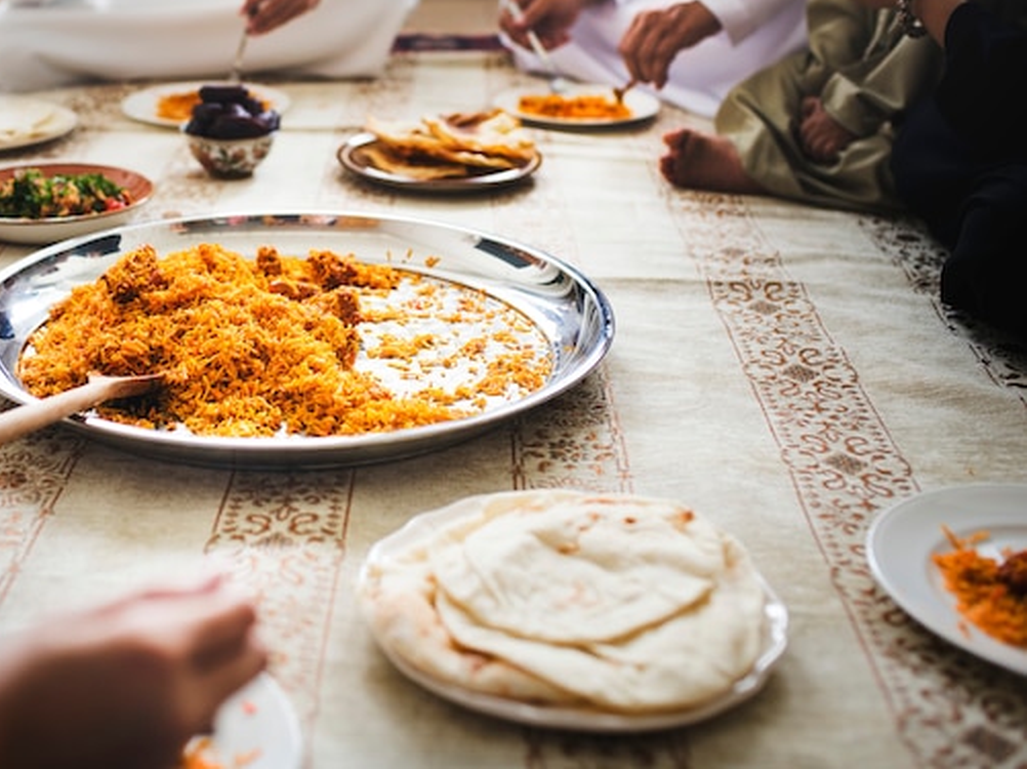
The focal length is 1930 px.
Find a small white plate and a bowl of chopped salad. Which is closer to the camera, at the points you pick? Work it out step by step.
Small white plate: at (568, 714), depth ≈ 120.3 cm
Bowl of chopped salad: at (46, 201), depth ≈ 202.4 cm
Compare the depths: 120.3 < 202.4
Answer: small white plate
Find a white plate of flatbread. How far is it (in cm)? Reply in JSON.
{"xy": [574, 610], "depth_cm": 125.3}
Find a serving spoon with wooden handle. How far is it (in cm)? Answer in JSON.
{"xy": [50, 411], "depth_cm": 141.2}
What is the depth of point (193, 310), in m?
1.645
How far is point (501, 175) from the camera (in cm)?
225.5
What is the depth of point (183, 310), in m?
1.654
